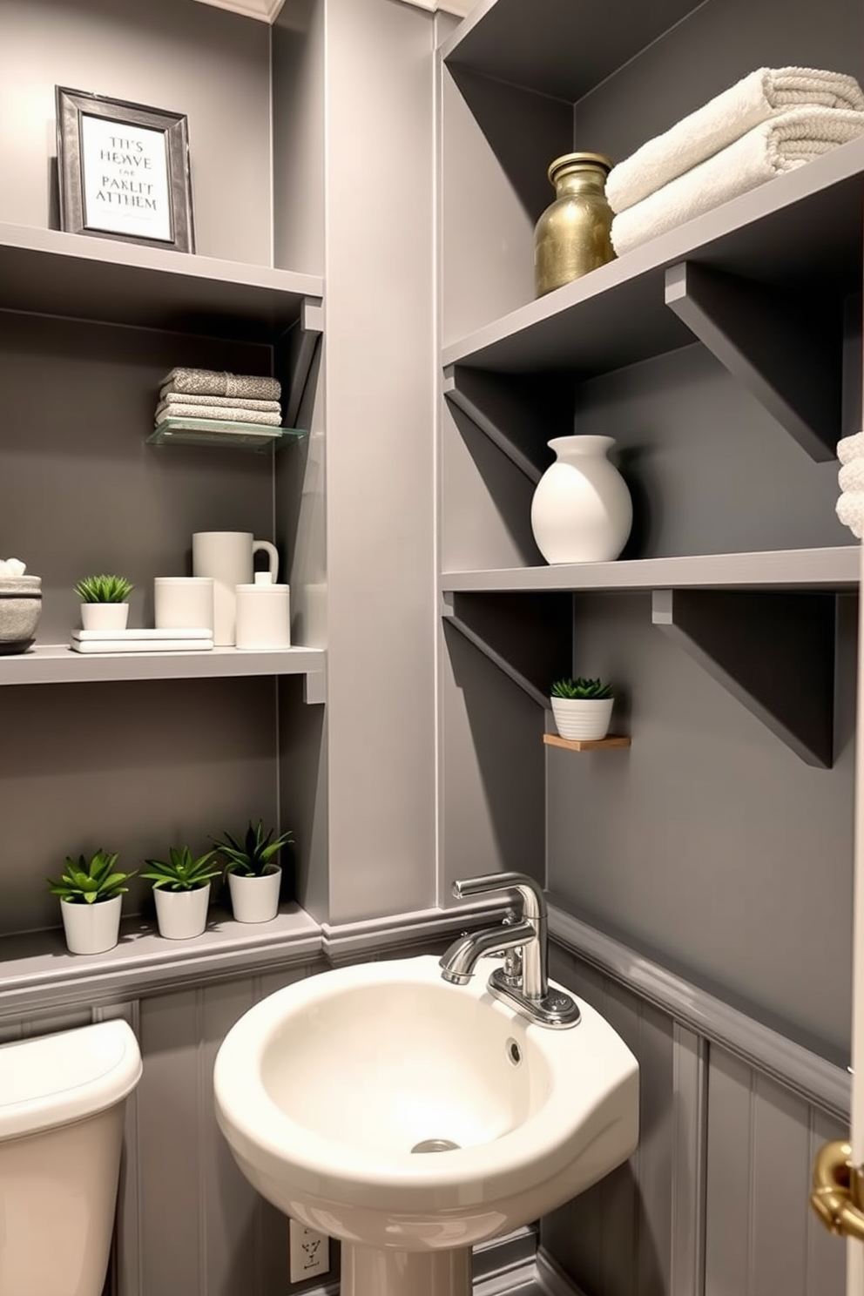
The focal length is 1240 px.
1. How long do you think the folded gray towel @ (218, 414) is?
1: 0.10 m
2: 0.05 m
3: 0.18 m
3
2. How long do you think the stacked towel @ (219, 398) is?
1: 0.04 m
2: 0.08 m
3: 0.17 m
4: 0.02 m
3
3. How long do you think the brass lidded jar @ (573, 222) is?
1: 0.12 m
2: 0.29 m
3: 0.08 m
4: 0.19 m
4
